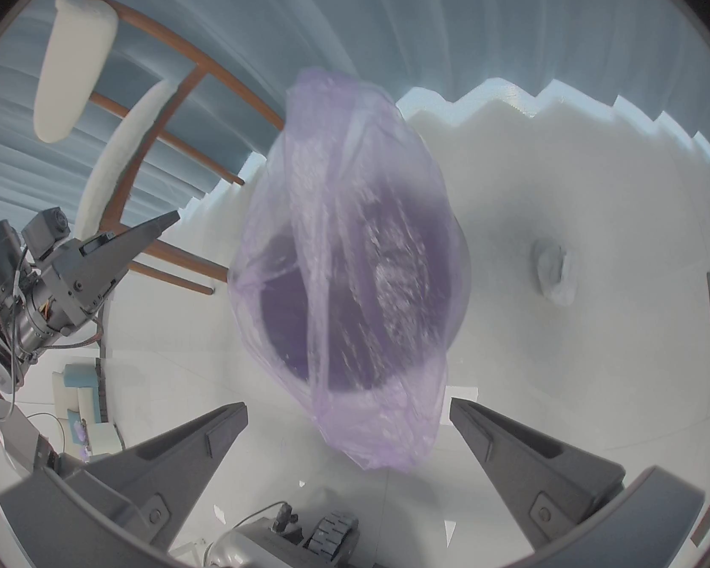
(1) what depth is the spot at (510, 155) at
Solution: About 39.1 centimetres from the camera.
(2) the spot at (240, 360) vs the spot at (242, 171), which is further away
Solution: That's the spot at (242, 171).
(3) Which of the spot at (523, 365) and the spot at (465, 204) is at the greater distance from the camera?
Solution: The spot at (465, 204), it's more distant.
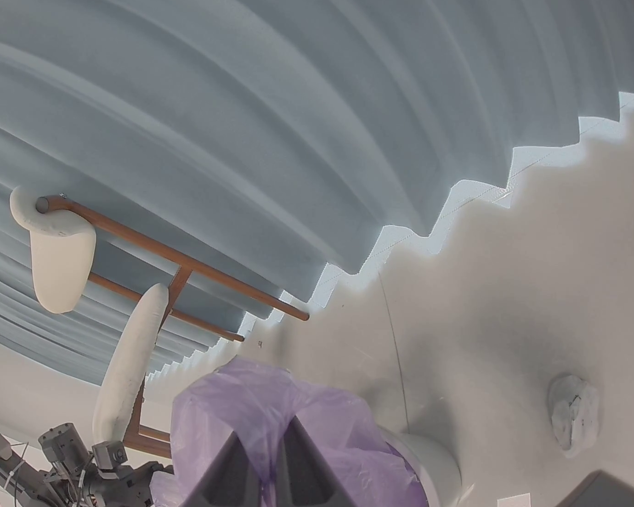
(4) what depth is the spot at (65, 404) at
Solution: About 153.4 centimetres from the camera.
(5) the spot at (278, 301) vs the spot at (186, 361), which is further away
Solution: That's the spot at (186, 361).
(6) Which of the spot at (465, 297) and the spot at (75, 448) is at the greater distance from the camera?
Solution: The spot at (465, 297), it's more distant.
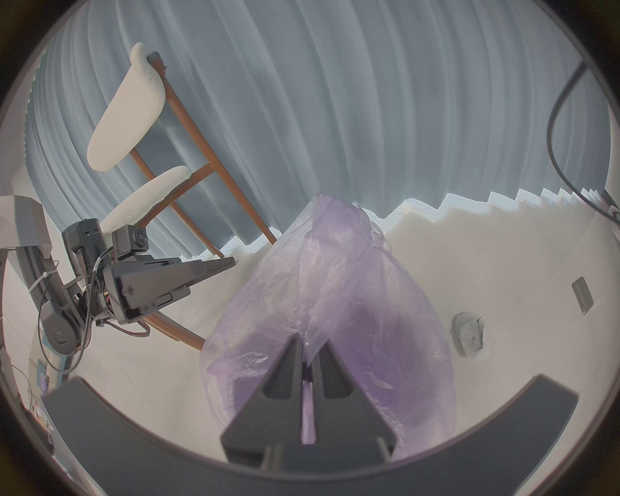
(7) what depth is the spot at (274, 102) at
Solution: About 35.5 centimetres from the camera.
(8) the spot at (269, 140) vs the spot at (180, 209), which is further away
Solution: That's the spot at (180, 209).
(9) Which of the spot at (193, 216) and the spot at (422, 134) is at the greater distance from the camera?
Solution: The spot at (193, 216), it's more distant.
